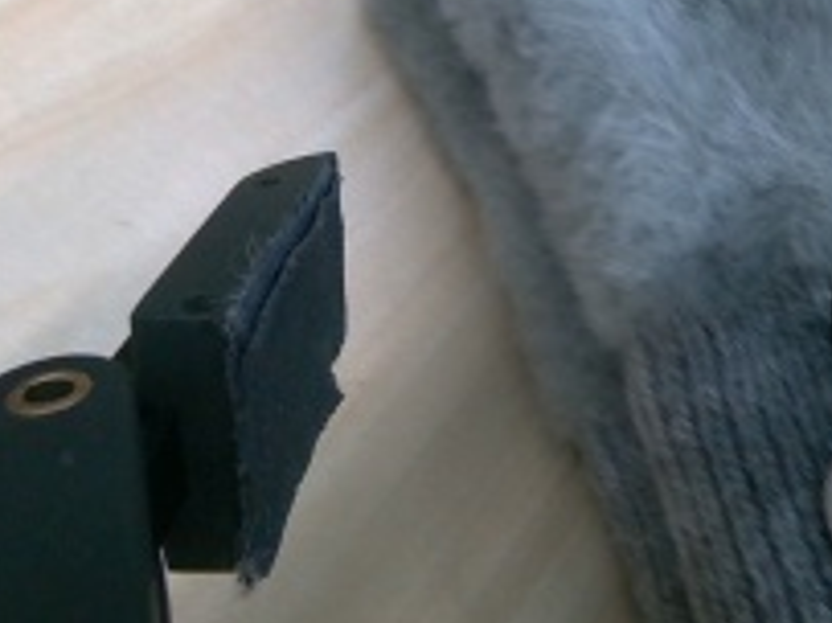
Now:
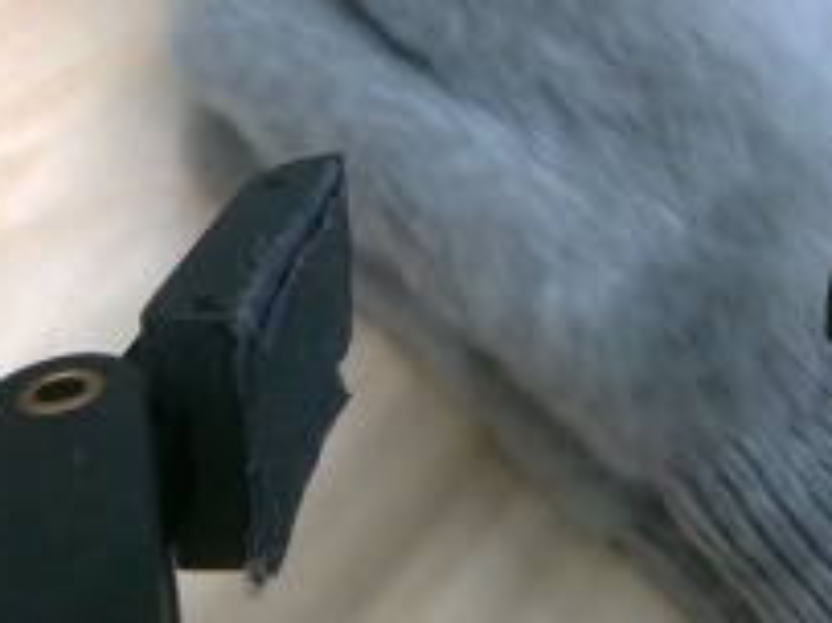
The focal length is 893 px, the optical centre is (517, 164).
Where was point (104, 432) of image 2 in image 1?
on the gripper
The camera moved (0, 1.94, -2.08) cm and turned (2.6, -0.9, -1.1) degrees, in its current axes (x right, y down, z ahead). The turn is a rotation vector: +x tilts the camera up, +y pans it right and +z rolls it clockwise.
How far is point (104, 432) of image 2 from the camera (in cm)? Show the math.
Same point in image 1: it moves with the camera, so can't triangulate
Depth by eye ~ 6.1 cm
